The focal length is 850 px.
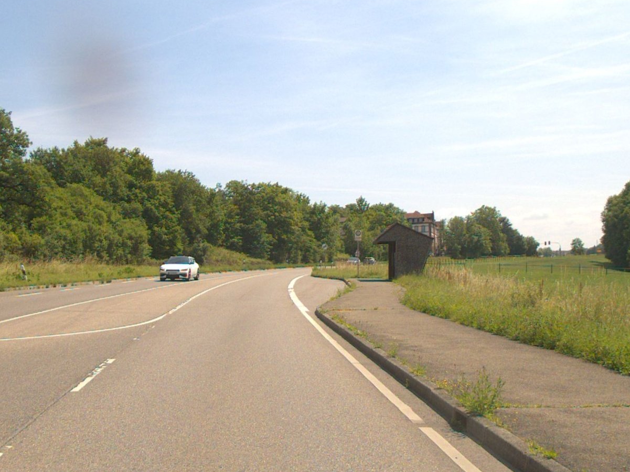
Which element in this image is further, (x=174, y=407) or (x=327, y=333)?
(x=327, y=333)

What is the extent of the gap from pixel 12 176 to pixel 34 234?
4.36 metres

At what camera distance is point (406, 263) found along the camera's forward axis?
47.6 m

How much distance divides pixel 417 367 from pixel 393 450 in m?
3.63

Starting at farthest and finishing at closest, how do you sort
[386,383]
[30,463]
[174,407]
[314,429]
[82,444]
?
[386,383], [174,407], [314,429], [82,444], [30,463]

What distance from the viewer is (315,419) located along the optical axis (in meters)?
8.01

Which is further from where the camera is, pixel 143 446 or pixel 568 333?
pixel 568 333

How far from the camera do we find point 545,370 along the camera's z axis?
33.0ft

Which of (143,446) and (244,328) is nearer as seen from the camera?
(143,446)

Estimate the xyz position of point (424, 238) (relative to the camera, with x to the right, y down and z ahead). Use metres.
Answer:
(6.02, 0.12, 47.62)

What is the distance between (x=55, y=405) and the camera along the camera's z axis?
858 centimetres

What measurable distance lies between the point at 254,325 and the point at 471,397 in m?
11.3

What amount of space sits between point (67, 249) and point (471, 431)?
60.1 m

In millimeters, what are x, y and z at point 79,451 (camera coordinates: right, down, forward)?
(-1831, 1603, 6463)

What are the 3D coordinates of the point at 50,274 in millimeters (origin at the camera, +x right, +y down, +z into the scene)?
(-15743, 2199, 49504)

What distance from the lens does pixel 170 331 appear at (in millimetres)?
17069

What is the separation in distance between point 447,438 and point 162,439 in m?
2.40

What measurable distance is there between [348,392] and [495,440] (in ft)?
9.26

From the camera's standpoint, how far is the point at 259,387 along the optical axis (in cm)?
983

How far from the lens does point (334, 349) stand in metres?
14.1

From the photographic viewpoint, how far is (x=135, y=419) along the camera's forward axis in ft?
25.8

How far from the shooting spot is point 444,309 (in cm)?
1926

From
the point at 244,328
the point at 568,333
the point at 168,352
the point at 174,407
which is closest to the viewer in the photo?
the point at 174,407
